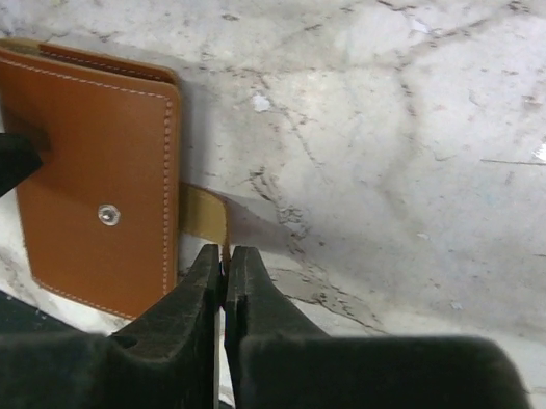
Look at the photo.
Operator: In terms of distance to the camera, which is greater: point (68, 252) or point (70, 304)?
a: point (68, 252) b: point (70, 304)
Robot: b
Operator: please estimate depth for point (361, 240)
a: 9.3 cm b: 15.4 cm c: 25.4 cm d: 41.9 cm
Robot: b
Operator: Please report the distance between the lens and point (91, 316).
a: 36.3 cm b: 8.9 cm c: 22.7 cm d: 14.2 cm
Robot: c
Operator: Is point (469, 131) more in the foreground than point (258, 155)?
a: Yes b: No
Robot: a
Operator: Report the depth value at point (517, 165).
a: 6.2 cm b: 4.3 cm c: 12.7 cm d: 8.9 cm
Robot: c
